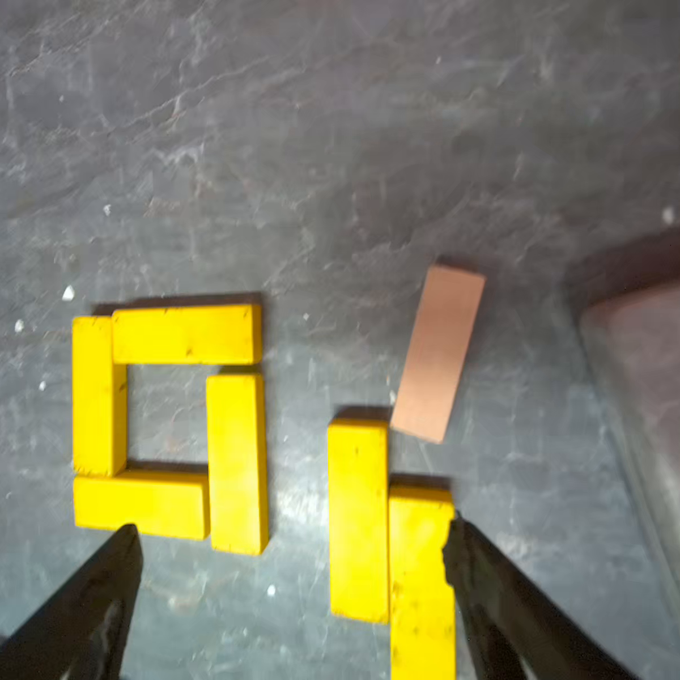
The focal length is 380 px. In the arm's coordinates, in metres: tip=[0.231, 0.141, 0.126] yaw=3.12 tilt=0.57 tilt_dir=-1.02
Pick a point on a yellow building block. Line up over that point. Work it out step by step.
Yellow building block: at (356, 437)
Where the gripper would land: (360, 443)
Gap right in the image ≈ -0.002 m
Gap up in the image ≈ 0.003 m
Image right, in the arm's axes = (cos(yaw), sin(yaw)) = (cos(3.12), sin(3.12)) = (-1.000, 0.022)
Image up, in the arm's axes = (-sin(yaw), cos(yaw)) = (-0.022, -1.000)
Move = gap right · image right + gap up · image up = -0.002 · (-1.000, 0.022) + 0.003 · (-0.022, -1.000) = (0.002, -0.003) m
Goal = tip + move = (0.231, 0.141) + (0.002, -0.003) = (0.233, 0.138) m
Distance to move = √(0.002² + (-0.003)²) = 0.004 m
Lined up before moving (within 0.02 m)? 0.004 < 0.02, so yes
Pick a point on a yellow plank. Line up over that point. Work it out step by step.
Yellow plank: at (99, 378)
Where the gripper would land: (360, 443)
Gap right in the image ≈ -0.161 m
Gap up in the image ≈ 0.026 m
Image right, in the arm's axes = (cos(yaw), sin(yaw)) = (cos(3.12), sin(3.12)) = (-1.000, 0.022)
Image up, in the arm's axes = (-sin(yaw), cos(yaw)) = (-0.022, -1.000)
Move = gap right · image right + gap up · image up = -0.161 · (-1.000, 0.022) + 0.026 · (-0.022, -1.000) = (0.160, -0.030) m
Goal = tip + move = (0.231, 0.141) + (0.160, -0.030) = (0.391, 0.111) m
Distance to move = √(0.160² + (-0.030)²) = 0.163 m
Lined up before moving (within 0.02 m)? 0.163 ≥ 0.02, so no
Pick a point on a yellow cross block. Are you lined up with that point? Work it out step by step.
Yellow cross block: at (235, 392)
Where the gripper would land: (360, 443)
Gap right in the image ≈ -0.068 m
Gap up in the image ≈ 0.021 m
Image right, in the arm's axes = (cos(yaw), sin(yaw)) = (cos(3.12), sin(3.12)) = (-1.000, 0.022)
Image up, in the arm's axes = (-sin(yaw), cos(yaw)) = (-0.022, -1.000)
Move = gap right · image right + gap up · image up = -0.068 · (-1.000, 0.022) + 0.021 · (-0.022, -1.000) = (0.068, -0.022) m
Goal = tip + move = (0.231, 0.141) + (0.068, -0.022) = (0.299, 0.119) m
Distance to move = √(0.068² + (-0.022)²) = 0.071 m
Lined up (within 0.02 m)? 0.071 ≥ 0.02, so no
